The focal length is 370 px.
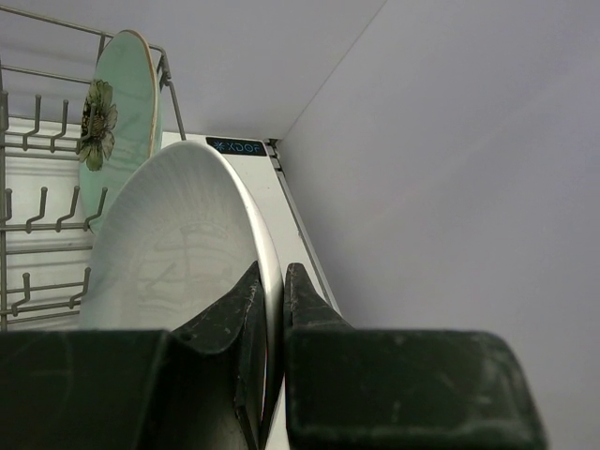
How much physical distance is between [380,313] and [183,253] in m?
0.405

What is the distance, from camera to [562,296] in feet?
1.206

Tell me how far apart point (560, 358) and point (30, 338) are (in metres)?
0.470

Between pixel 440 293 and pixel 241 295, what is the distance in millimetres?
426

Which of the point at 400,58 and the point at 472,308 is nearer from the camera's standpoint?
the point at 472,308

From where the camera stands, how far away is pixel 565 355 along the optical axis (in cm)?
36.9

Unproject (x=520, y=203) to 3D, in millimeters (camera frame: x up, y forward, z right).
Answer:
(26, 389, 243)

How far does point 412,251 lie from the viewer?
49.9cm

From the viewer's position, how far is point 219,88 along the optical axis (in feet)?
1.763

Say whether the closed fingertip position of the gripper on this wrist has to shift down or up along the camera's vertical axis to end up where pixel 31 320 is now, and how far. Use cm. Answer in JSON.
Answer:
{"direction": "down", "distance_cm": 6.8}

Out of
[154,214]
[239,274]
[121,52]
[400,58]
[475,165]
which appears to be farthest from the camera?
[400,58]

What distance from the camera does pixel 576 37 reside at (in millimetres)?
342

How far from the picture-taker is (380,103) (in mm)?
521

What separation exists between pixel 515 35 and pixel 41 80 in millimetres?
518

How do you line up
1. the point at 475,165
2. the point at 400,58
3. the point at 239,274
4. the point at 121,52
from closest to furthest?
the point at 239,274 < the point at 121,52 < the point at 475,165 < the point at 400,58

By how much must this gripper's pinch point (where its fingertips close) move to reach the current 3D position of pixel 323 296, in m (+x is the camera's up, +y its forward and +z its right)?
(-0.089, 0.424, 0.053)

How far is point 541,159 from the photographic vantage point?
0.371 meters

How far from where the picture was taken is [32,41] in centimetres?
37.4

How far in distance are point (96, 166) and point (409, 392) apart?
45.6 centimetres

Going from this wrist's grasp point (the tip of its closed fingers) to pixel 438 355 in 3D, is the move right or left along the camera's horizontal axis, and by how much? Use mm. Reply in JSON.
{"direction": "right", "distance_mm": 18}

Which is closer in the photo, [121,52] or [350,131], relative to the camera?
[121,52]

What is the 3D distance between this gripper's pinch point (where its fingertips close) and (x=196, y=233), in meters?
0.076

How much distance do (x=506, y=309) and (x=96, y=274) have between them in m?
0.412

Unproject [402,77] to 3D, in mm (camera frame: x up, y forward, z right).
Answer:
(202, 488, 146)

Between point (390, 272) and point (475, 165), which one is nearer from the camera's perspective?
point (475, 165)

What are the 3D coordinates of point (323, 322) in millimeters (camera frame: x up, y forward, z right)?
(-21, 83, 7)

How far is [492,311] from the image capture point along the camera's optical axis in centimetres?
42.2
